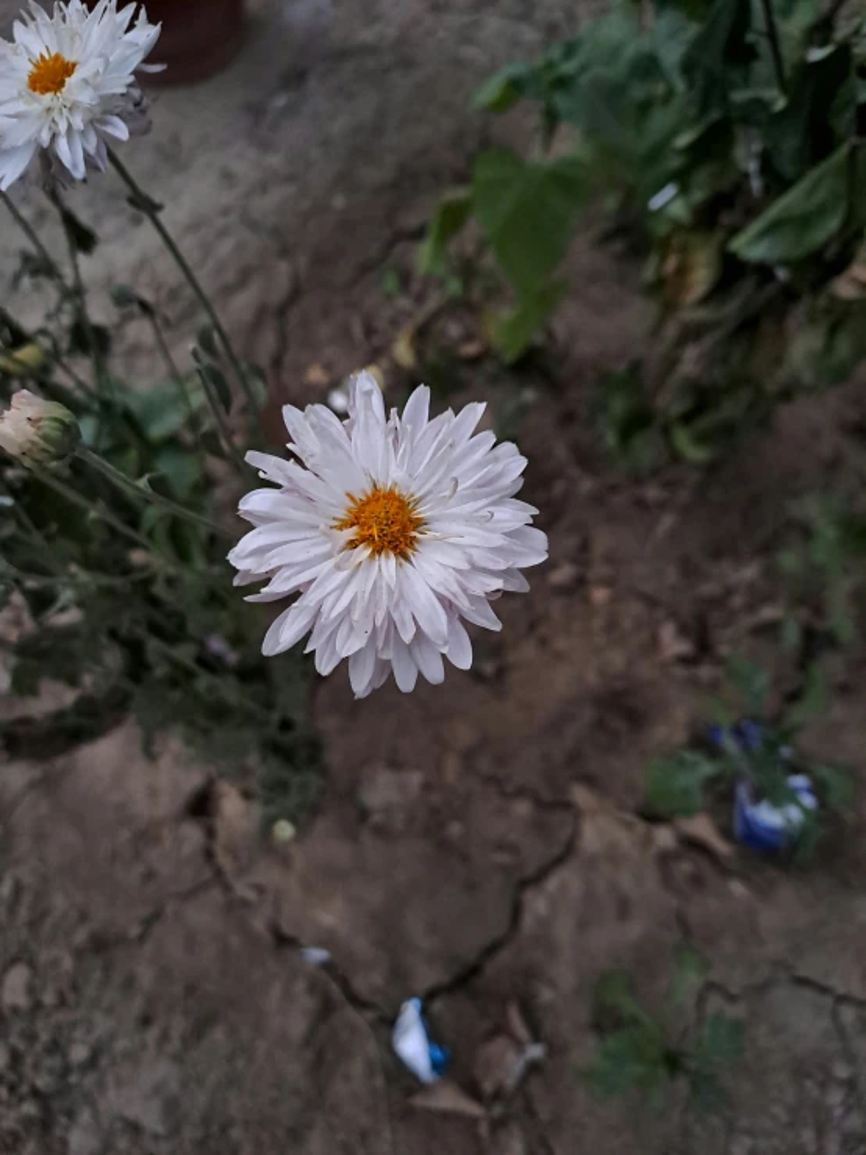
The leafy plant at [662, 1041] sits 53.9 cm from the camera.
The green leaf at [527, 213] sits 61.5 cm from the camera.
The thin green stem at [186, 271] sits 45.3 cm from the camera.
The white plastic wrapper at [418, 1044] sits 53.4 cm from the camera.
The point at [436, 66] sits 83.3 cm from the camera.
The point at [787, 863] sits 58.7 cm from the camera.
